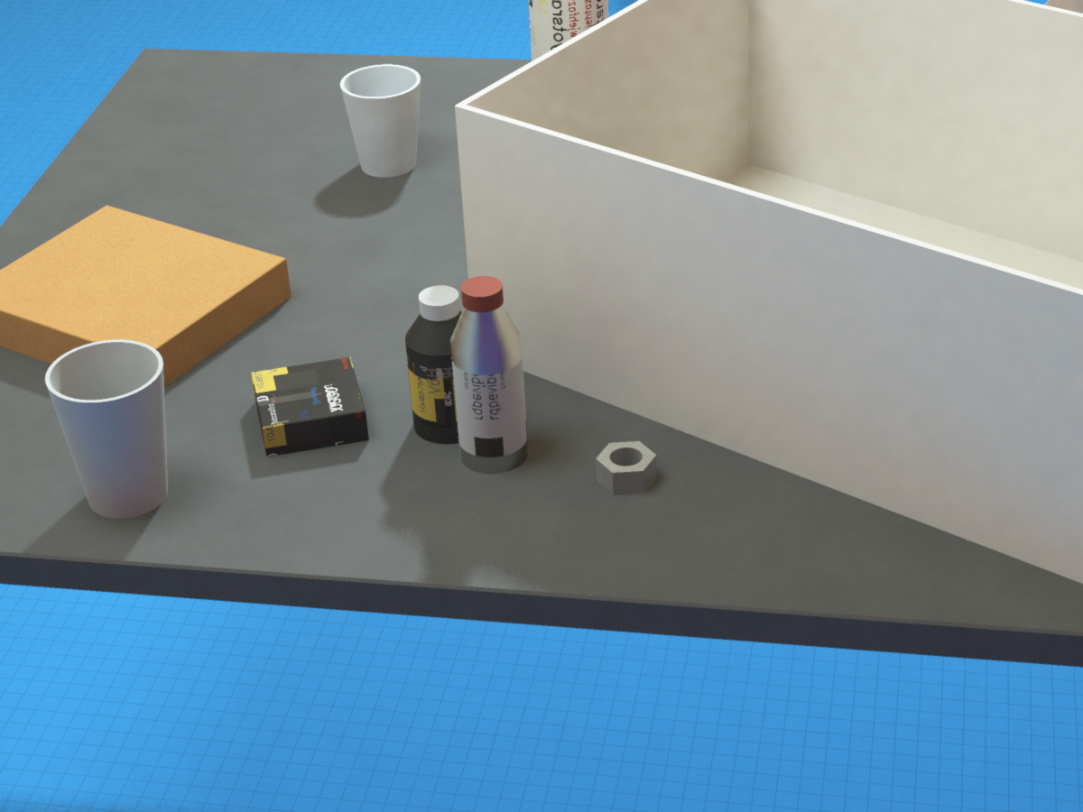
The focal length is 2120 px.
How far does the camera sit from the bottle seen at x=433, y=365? 1.57 m
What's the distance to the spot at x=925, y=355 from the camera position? 1.43 m
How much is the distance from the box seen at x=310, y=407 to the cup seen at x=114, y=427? 0.17 m
